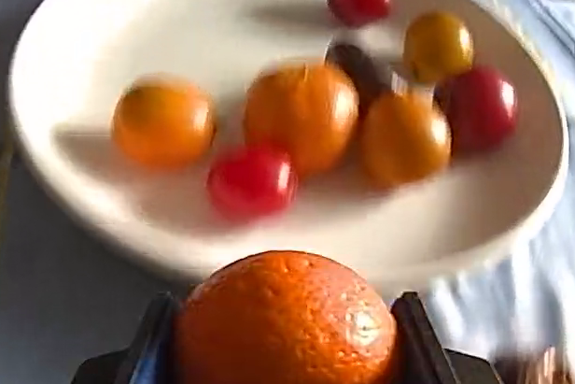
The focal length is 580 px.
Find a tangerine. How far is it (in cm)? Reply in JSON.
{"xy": [284, 346], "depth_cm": 9.5}
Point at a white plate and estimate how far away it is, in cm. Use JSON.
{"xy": [217, 5], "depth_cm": 32.1}
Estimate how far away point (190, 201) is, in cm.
22.3
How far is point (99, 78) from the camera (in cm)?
26.4
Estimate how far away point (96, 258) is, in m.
0.209
